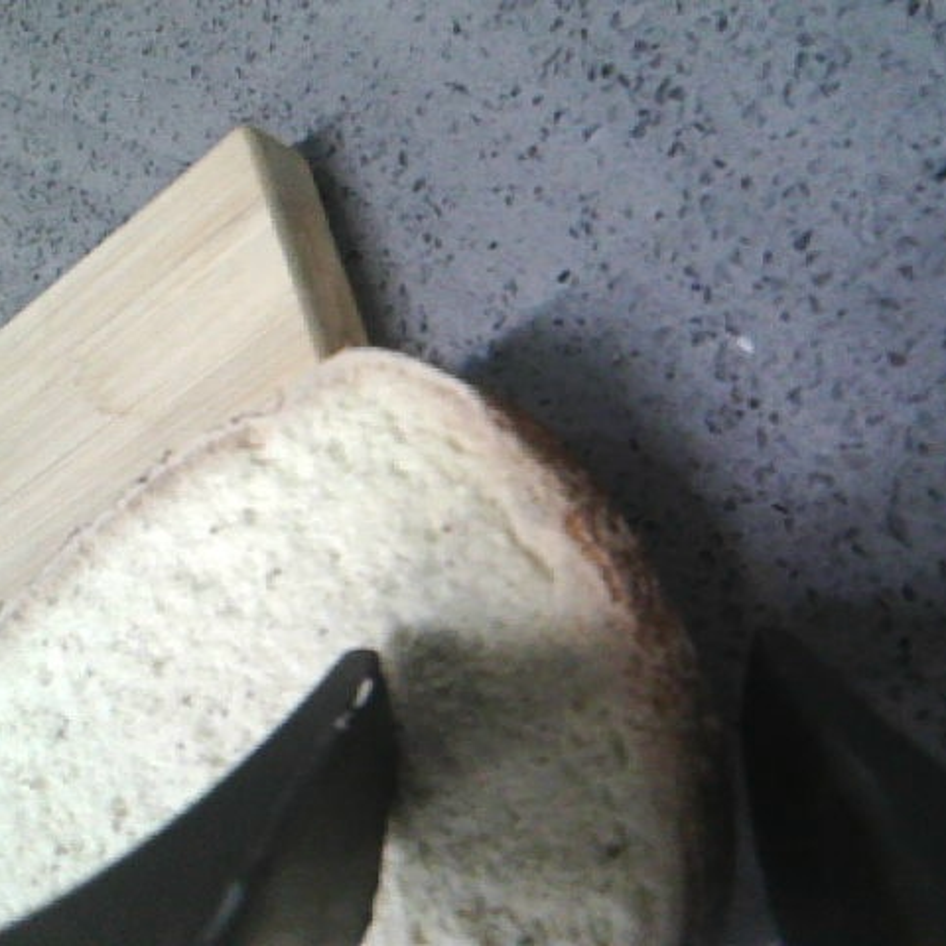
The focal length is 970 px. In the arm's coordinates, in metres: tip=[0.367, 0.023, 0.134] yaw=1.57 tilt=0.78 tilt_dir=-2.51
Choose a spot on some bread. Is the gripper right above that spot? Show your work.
Bread: at (379, 511)
Where the gripper would land: (584, 717)
Gap right in the image ≈ -0.026 m
Gap up in the image ≈ 0.027 m
Image right, in the arm's axes = (cos(yaw), sin(yaw)) = (cos(1.57), sin(1.57)) = (0.001, 1.000)
Image up, in the arm's axes = (-sin(yaw), cos(yaw)) = (-1.000, 0.001)
Move = gap right · image right + gap up · image up = -0.026 · (0.001, 1.000) + 0.027 · (-1.000, 0.001) = (-0.027, -0.026) m
New position = tip + move = (0.367, 0.023) + (-0.027, -0.026) = (0.340, -0.003) m
Length of the move = √((-0.027)² + (-0.026)²) = 0.037 m
Lined up (within 0.02 m)? 0.037 ≥ 0.02, so no
